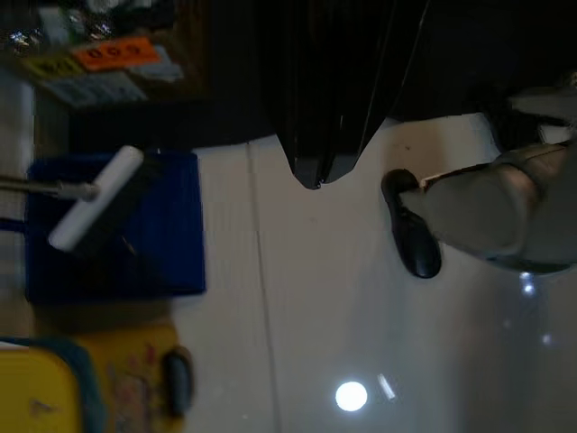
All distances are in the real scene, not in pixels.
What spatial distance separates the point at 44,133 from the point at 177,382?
0.49m

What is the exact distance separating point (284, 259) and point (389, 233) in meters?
0.19

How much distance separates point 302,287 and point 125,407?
31.3 cm

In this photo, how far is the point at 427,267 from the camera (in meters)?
0.58

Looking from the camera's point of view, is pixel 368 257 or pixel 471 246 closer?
pixel 471 246

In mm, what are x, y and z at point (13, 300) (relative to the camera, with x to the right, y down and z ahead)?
(-421, 119, 540)

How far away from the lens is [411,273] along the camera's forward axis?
607 mm

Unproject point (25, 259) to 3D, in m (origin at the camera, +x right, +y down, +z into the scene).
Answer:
(-0.412, 0.058, 0.554)

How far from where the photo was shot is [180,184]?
2.117 ft

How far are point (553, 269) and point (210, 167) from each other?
1.757 ft

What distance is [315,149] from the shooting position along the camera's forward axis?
81 mm

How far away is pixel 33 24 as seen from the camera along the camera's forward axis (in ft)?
1.68

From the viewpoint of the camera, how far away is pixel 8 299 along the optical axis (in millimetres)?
533

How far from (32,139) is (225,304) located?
43.6cm

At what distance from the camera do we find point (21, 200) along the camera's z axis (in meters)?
0.57

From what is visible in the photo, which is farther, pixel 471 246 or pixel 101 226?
pixel 101 226

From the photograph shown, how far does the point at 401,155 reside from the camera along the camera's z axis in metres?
0.63

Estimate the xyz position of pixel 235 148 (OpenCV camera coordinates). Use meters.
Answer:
(-0.098, -0.137, 0.658)

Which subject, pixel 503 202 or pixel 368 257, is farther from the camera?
pixel 368 257

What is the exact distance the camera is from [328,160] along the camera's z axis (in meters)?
0.08

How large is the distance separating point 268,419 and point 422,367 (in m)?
0.27
